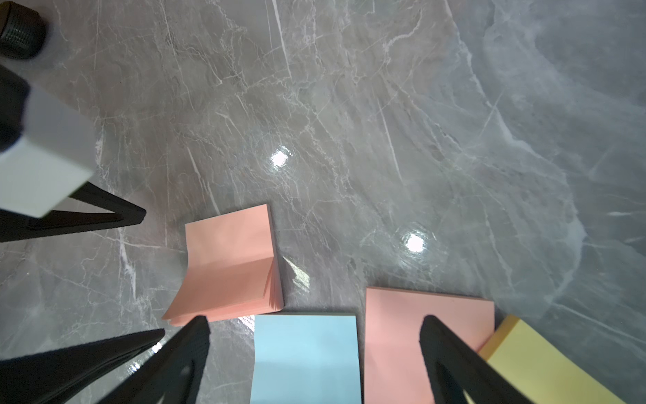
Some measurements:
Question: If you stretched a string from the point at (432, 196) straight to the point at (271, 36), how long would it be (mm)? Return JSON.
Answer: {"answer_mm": 193}

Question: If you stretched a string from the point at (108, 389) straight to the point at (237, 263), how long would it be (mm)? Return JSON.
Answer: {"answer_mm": 163}

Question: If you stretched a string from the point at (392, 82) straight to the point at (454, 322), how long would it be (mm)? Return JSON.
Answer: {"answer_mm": 166}

